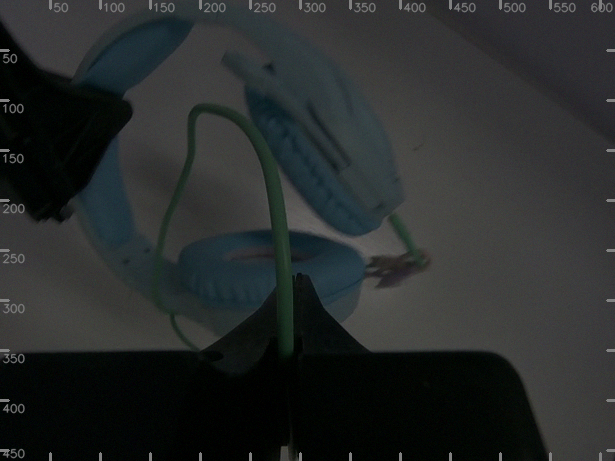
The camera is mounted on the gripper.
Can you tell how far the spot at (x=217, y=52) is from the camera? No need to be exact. 45 cm
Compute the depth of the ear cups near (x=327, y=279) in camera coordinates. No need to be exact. 23 cm
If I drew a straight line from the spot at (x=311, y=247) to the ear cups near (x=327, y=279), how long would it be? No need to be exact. 3 cm
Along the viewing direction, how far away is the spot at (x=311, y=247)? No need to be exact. 25 cm
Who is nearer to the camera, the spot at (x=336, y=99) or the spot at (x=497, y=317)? the spot at (x=336, y=99)
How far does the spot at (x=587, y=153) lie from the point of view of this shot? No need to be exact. 57 cm
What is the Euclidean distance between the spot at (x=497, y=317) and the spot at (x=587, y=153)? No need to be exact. 30 cm
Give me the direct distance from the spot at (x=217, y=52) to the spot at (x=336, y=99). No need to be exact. 32 cm
